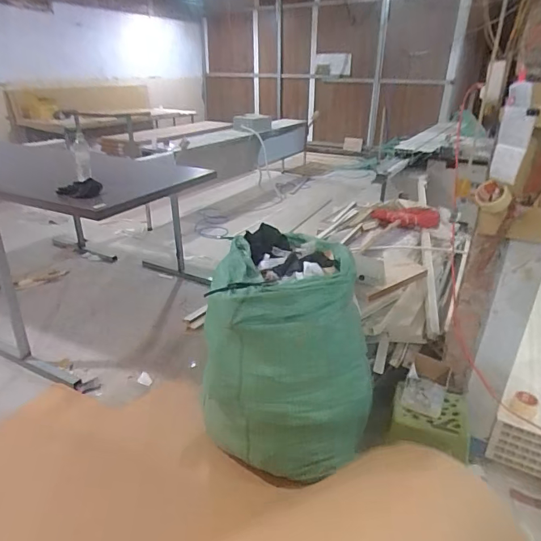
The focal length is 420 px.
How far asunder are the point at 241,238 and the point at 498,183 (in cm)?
92.9

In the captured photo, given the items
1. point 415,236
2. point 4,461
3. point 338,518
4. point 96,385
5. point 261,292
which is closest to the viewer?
point 338,518

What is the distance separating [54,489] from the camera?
5.358 ft

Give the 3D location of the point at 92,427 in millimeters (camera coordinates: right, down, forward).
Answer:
(-776, 684, 1838)

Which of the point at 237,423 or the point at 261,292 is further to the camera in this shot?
the point at 237,423

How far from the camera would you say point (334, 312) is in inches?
56.26

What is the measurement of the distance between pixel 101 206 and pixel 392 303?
1328 mm

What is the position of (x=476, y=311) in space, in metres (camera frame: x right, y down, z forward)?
(0.726, 0.143, 1.493)

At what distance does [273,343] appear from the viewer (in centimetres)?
137.3

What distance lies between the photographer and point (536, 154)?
1113 millimetres

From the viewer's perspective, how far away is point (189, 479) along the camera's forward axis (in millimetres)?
1606

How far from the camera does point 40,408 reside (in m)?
1.90

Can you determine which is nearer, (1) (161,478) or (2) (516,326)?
(2) (516,326)

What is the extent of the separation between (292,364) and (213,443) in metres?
0.57

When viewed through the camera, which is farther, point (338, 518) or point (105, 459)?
point (105, 459)

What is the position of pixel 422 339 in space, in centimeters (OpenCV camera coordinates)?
(65.9, 30.1, 182.8)

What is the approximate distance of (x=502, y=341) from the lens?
148.3 centimetres

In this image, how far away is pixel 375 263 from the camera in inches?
81.24

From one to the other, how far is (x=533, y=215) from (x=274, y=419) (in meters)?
1.04

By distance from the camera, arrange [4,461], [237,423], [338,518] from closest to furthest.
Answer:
[338,518], [237,423], [4,461]

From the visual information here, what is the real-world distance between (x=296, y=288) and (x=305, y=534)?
67.6 centimetres

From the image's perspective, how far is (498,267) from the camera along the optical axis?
1358 mm

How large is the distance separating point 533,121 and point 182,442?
1637mm
